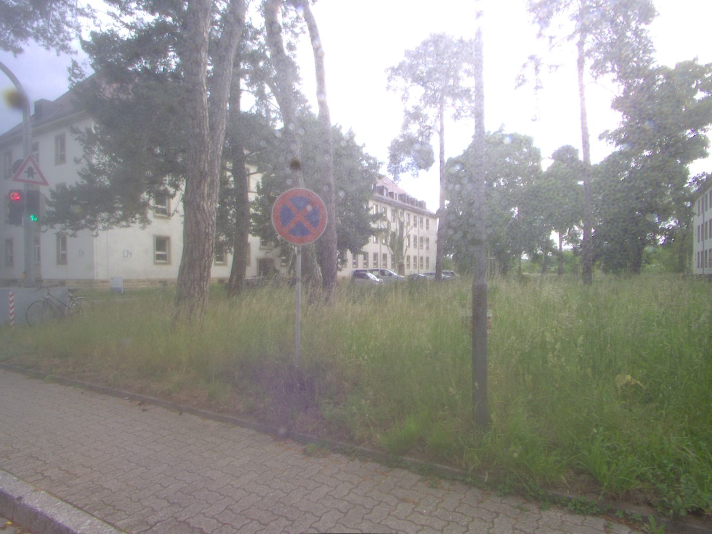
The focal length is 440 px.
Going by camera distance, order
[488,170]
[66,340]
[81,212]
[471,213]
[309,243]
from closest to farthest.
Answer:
1. [488,170]
2. [309,243]
3. [66,340]
4. [81,212]
5. [471,213]

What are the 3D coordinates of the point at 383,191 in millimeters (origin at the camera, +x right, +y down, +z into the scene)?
(4262, -11298, 68428)

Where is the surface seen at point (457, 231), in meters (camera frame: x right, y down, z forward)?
(10.73, -3.64, 46.79)

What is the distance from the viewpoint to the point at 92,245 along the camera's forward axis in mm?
29429

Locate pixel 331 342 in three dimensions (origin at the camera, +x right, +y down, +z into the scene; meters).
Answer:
(-0.28, 0.82, 4.95)

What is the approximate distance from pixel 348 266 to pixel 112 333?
5117 centimetres

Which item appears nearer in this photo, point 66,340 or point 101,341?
point 101,341

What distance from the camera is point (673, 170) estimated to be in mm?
41982

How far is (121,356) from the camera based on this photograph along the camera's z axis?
20.5 feet

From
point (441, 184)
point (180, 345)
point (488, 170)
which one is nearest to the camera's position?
point (488, 170)

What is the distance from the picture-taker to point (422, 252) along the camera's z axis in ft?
262

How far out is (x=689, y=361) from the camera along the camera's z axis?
12.3ft

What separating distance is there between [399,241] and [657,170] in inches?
1442

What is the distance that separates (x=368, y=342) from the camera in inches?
191

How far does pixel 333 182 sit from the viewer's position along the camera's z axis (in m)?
13.1

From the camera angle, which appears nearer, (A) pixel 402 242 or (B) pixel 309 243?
(B) pixel 309 243

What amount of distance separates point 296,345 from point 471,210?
44.5 m

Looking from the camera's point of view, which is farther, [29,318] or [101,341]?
[29,318]

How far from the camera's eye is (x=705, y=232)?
191 feet

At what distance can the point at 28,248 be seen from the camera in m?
34.2

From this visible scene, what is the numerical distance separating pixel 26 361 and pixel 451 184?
1843 inches

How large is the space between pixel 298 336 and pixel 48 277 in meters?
34.9

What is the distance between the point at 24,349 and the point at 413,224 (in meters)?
71.5
